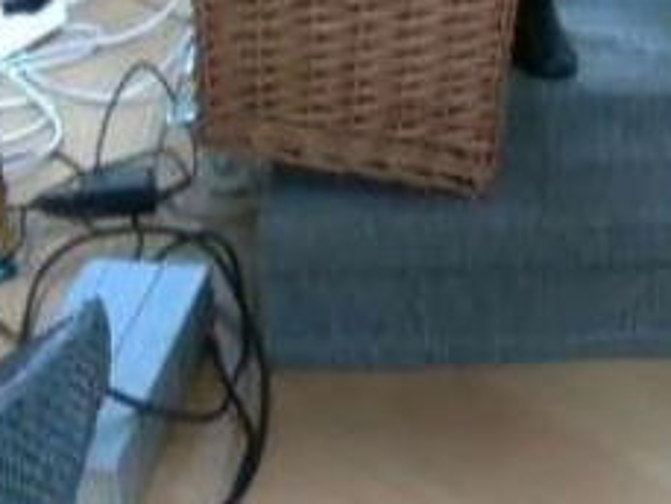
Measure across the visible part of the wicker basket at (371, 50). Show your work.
Actual span ≈ 28.4 cm
Opposite edges: (197, 25), (504, 70)
Span in pixels = √((504 - 197)² + (70 - 25)²) = 310 px
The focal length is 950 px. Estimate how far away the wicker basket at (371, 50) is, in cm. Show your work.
Distance from the camera = focal length · actual span / span in pixels = 950 · 28.4 / 310 = 87.0 cm
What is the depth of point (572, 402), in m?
0.895
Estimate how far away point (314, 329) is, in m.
0.916
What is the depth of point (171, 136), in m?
1.300
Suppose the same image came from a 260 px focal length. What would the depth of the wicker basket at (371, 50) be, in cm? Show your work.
Distance from the camera = focal length · actual span / span in pixels = 260 · 28.4 / 310 = 23.8 cm
